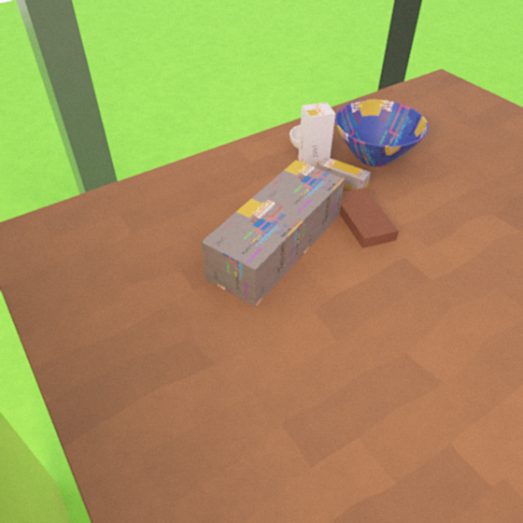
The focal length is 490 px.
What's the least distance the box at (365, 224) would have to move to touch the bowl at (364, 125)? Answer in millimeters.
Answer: 65
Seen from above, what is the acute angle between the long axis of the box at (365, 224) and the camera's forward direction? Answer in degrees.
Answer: 18
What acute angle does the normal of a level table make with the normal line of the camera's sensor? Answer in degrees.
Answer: 44
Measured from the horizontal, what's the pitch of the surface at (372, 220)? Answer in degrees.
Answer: 0
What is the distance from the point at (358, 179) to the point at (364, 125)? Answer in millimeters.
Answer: 166
